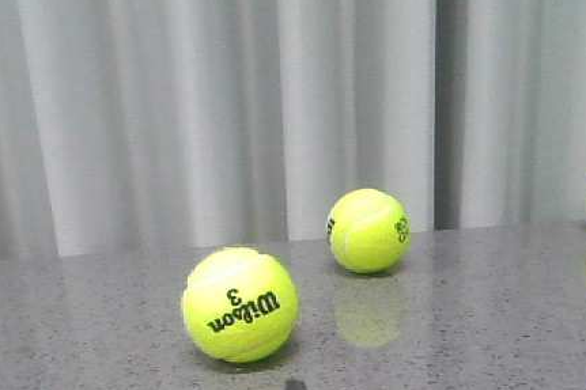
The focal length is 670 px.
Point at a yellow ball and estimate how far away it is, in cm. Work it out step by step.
Position in the image: (239, 302)
Opposite edges: (181, 305), (297, 305)
Apparent size = 297 − 181 = 116 px
Real size ≈ 6.7 cm
Depth = focal length × real size ÷ apparent size = 670 × 6.7 ÷ 116 = 38.7 cm
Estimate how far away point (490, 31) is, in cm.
61.5
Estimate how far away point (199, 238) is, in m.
0.675
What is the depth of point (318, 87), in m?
0.635
